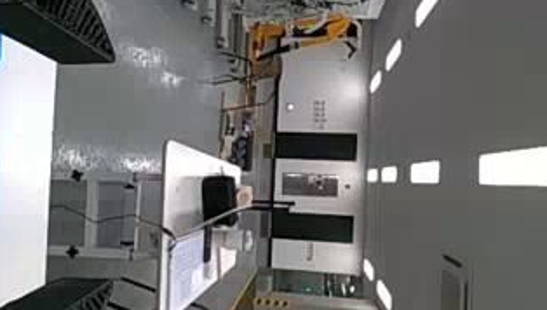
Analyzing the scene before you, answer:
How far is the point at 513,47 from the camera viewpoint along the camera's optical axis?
10.444 ft

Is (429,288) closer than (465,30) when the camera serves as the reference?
No

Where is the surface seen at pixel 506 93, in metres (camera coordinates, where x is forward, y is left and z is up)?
(3.233, -1.921, 0.509)

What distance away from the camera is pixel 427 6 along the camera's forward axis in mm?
5577

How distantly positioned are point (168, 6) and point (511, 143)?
9.582 feet

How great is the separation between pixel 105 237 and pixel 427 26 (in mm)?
5239

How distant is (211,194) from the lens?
154.7 cm

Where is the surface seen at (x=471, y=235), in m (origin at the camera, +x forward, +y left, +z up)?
(3.695, -1.903, -0.788)

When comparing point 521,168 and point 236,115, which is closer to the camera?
point 521,168

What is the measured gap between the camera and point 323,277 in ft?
30.791

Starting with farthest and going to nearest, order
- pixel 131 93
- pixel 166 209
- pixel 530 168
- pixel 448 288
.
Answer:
pixel 448 288
pixel 530 168
pixel 131 93
pixel 166 209

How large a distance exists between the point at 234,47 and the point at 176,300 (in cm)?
423.6

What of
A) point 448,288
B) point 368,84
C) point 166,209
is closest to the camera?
point 166,209

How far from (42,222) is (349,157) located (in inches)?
373.48

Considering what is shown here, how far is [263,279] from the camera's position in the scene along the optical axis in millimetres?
9096

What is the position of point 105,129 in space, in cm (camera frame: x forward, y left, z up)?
(214.7, 97.9, 14.6)

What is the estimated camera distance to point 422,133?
5562 mm

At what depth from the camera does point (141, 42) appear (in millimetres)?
2554

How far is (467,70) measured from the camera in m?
4.079

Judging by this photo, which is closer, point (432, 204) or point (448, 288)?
point (448, 288)

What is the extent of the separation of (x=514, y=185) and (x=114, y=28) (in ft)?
10.076

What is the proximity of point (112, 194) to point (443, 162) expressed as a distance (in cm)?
388.0

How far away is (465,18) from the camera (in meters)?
4.210
